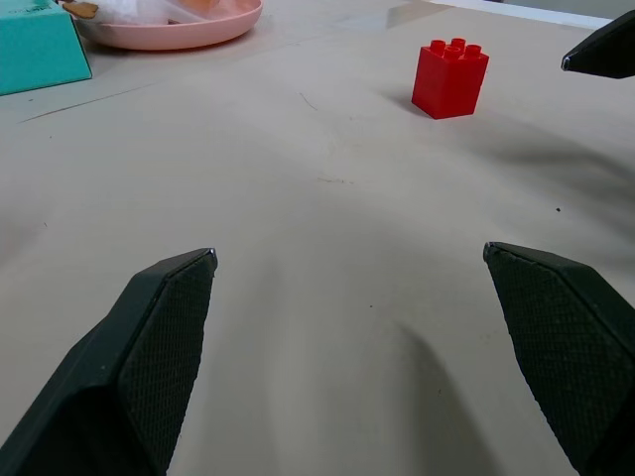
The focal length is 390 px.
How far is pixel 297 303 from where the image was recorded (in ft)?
0.441

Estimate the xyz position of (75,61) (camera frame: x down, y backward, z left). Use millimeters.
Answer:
(-127, -277, 174)

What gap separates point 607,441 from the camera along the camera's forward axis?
0.061 m

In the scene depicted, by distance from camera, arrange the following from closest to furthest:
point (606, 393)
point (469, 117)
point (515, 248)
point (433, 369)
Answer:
point (606, 393) < point (515, 248) < point (433, 369) < point (469, 117)

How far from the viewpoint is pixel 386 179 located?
196 millimetres

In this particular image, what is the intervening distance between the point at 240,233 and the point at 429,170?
105 mm

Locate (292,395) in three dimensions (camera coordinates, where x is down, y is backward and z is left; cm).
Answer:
(4.4, -10.9, 0.7)

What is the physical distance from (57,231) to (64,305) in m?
0.044

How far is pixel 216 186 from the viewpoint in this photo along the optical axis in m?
0.186

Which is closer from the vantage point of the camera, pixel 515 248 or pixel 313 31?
pixel 515 248

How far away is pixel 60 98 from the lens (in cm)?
26.3

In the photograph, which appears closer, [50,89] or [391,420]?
[391,420]

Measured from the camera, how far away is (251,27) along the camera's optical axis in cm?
38.3

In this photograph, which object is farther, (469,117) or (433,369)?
(469,117)

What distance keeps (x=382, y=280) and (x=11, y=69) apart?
0.285 meters

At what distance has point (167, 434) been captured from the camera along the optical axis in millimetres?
69

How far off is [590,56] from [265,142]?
16.0cm

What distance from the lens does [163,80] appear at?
293mm

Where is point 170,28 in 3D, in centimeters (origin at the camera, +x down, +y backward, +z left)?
(-17.3, -31.7, 12.1)

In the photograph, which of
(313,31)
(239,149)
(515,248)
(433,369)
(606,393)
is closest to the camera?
(606,393)

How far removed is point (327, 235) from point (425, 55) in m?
0.156

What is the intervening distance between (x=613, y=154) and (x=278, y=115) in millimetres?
198

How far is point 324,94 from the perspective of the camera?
0.276 m
